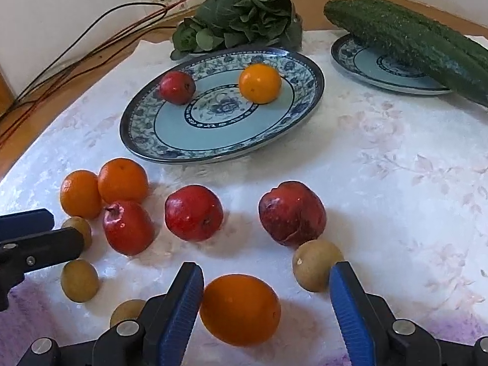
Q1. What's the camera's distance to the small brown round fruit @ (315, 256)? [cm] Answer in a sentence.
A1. Relative to the camera, the small brown round fruit @ (315, 256) sits at a depth of 13.0 cm.

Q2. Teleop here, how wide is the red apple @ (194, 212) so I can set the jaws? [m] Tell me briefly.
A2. Measured across, the red apple @ (194, 212) comes to 0.031 m.

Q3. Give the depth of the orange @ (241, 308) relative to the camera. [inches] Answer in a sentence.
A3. From where the picture was taken, the orange @ (241, 308) is about 4.5 in away.

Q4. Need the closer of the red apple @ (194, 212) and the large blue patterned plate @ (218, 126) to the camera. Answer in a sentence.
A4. Out of the red apple @ (194, 212) and the large blue patterned plate @ (218, 126), closest to the camera is the red apple.

